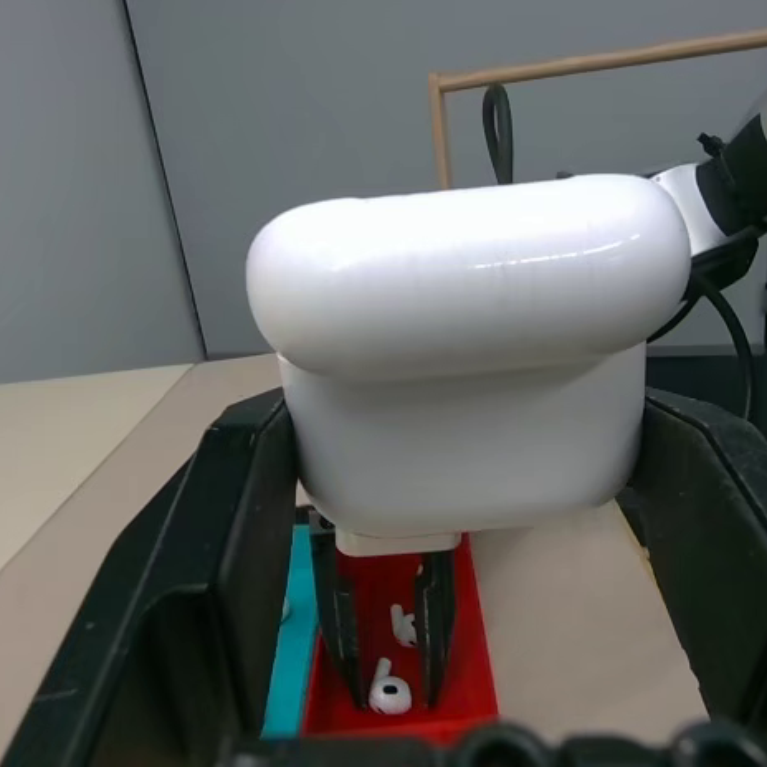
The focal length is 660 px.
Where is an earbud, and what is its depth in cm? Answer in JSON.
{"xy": [389, 696], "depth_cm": 25.7}
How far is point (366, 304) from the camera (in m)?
0.072
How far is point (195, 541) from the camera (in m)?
0.064
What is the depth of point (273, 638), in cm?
7.8
